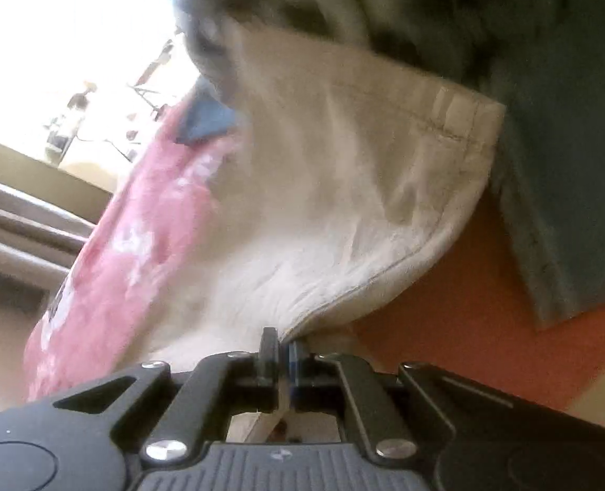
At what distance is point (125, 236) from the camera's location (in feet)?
1.509

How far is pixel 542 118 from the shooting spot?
14.6 cm

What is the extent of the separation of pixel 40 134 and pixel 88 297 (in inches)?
70.13

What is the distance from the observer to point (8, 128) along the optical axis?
155.4cm

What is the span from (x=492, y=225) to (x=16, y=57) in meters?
2.679

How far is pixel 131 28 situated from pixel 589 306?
8.708ft

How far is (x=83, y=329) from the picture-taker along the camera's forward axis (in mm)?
477

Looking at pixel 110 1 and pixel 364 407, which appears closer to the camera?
pixel 364 407

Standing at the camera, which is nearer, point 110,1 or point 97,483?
point 97,483

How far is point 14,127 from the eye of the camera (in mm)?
1594

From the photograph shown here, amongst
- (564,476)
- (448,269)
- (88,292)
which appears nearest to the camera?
(564,476)

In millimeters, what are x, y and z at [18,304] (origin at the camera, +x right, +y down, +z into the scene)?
(-1187, 249, 1316)

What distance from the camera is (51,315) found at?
24.90 inches

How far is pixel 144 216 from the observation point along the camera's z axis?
1.433ft

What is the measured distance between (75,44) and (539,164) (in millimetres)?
2618

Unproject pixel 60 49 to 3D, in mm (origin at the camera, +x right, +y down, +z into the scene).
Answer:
(-1492, -1229, 1869)

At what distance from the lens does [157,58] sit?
87.26 inches

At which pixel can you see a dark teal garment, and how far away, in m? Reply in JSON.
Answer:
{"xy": [602, 145], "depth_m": 0.129}
